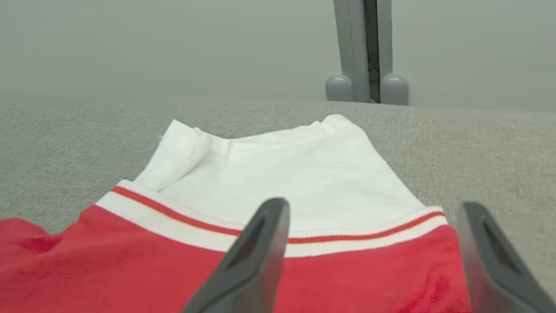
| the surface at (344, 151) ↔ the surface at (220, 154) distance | 6.9 cm |
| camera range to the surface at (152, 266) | 18.4 cm |
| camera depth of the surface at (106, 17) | 67.5 cm |
